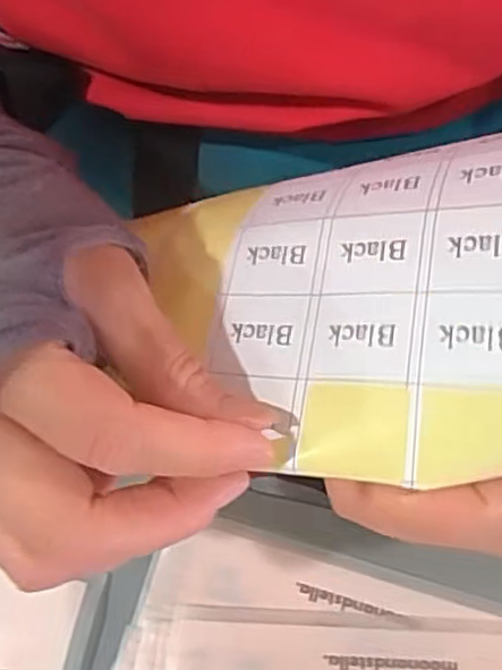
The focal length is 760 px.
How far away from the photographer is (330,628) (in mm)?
273

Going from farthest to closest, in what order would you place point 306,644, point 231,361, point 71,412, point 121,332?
point 306,644
point 231,361
point 121,332
point 71,412

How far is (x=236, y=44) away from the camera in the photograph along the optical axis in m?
0.270

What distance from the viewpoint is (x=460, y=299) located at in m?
0.207

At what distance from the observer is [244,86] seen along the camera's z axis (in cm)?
29.1

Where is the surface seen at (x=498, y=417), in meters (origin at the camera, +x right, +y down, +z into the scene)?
(0.065, 0.022, 0.199)

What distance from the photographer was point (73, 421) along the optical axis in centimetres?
18.2

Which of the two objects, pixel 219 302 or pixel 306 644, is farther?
pixel 306 644

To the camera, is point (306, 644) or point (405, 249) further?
point (306, 644)

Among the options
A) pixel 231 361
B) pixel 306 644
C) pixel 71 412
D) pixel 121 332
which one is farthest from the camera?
pixel 306 644

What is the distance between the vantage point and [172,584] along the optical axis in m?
0.284

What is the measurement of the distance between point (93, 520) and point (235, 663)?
11.1 centimetres

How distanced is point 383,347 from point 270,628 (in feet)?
0.404

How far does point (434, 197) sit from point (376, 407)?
66 millimetres

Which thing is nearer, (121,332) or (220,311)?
(121,332)

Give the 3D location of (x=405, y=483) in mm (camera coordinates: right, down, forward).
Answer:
(42, 41, 206)

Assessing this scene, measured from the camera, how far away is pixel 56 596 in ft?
0.937

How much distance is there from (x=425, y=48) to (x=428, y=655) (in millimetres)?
210

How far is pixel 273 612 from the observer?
0.905 ft

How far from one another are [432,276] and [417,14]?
91 mm

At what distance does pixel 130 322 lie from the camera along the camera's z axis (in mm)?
212

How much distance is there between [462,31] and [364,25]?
3.2cm

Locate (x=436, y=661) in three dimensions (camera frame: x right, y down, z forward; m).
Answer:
(0.066, 0.115, 0.265)
